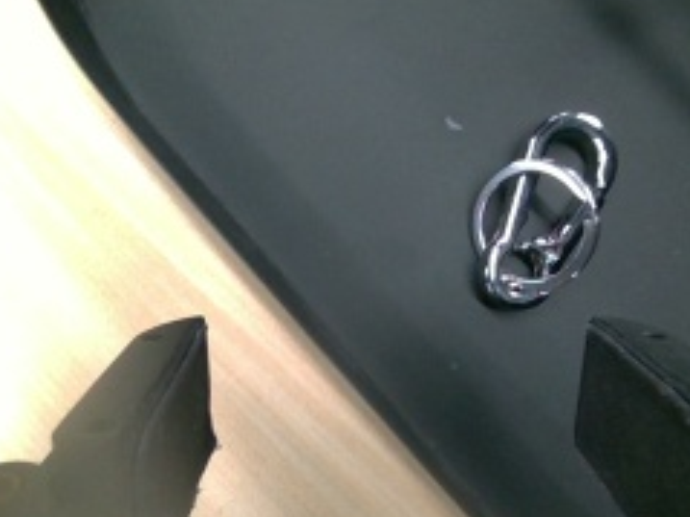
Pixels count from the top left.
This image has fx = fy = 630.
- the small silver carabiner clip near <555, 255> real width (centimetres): 3.0
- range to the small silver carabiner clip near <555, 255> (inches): 6.1
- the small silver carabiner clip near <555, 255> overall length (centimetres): 4.9
